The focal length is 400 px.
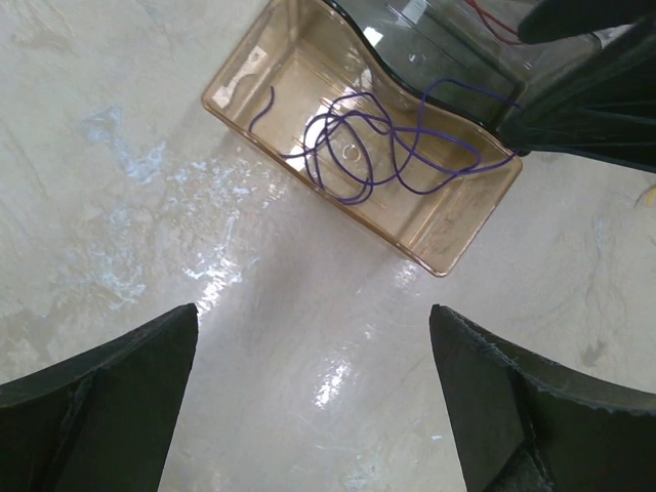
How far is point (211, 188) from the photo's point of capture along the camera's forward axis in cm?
26.7

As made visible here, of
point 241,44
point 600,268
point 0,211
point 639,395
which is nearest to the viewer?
point 639,395

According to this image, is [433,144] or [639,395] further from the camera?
[433,144]

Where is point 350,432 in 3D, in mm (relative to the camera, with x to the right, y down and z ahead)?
(11, 131, 286)

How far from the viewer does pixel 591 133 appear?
0.161 m

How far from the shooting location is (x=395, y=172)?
0.277 m

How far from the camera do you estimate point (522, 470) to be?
0.079 m

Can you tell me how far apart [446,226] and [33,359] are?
28.7 centimetres

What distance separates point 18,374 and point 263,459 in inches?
6.83

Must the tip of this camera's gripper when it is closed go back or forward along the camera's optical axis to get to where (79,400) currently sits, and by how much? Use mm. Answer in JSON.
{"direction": "back", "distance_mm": 70}

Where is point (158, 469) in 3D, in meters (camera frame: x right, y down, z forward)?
(-0.051, 0.064, 0.114)

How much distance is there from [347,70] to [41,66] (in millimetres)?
197

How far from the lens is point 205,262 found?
270 millimetres

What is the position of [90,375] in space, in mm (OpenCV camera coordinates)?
(-51, 27, 83)

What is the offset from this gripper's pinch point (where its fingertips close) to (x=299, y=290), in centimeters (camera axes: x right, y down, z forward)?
(-1.6, 0.4, 12.9)

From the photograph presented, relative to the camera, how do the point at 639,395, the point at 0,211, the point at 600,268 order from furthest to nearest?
1. the point at 600,268
2. the point at 0,211
3. the point at 639,395

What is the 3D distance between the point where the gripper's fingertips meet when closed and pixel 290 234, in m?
0.132

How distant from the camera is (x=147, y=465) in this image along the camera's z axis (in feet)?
0.352

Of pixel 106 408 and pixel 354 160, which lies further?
pixel 354 160

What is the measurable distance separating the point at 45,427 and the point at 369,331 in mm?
228

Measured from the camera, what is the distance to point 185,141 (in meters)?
0.264

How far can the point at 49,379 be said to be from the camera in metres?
0.081

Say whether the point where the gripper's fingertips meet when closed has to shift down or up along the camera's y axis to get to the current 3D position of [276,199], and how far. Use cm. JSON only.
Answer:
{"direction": "up", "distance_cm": 5.8}

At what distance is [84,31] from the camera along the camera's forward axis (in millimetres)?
254

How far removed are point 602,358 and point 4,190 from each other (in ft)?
1.433

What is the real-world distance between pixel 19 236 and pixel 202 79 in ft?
0.515

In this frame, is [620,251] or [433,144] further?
[620,251]
